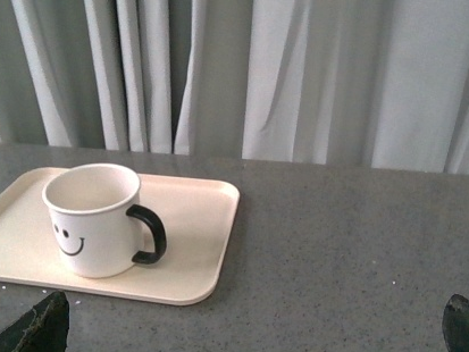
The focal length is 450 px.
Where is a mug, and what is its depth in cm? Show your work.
Position in the image: (91, 200)
Edges: (89, 165), (121, 272)
Apparent size = √((121 - 89)² + (272 - 165)²) = 112 px
Actual size ≈ 12.0 cm
Distance from the camera = focal length · actual size / apparent size = 450 · 12.0 / 112 = 48.2 cm
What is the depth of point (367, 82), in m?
0.615
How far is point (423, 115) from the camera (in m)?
0.591
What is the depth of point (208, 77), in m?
0.647
